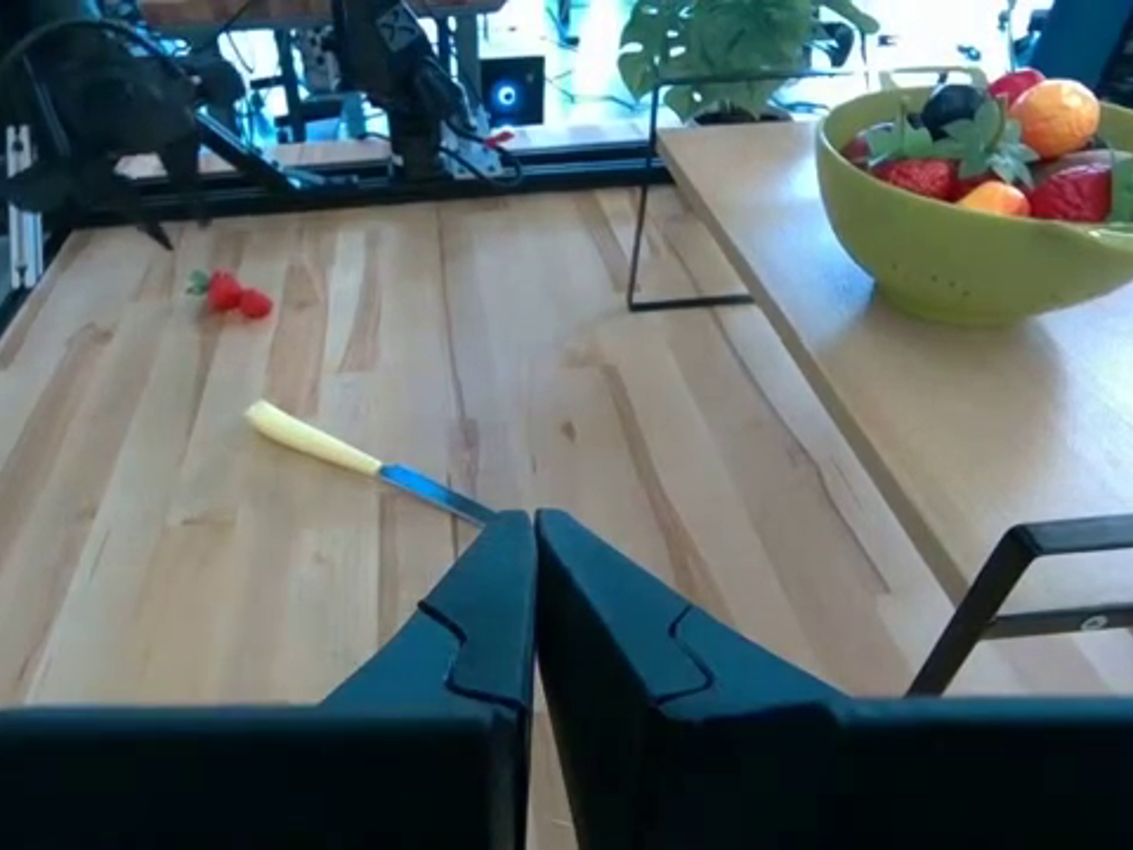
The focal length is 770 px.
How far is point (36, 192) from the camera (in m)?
0.506
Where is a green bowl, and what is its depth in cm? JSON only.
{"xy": [966, 267], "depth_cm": 28.8}
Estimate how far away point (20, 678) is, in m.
0.389
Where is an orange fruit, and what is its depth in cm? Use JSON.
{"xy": [1056, 109], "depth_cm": 29.0}
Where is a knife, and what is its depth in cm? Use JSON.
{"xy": [284, 428], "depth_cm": 51.3}
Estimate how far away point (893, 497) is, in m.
0.281
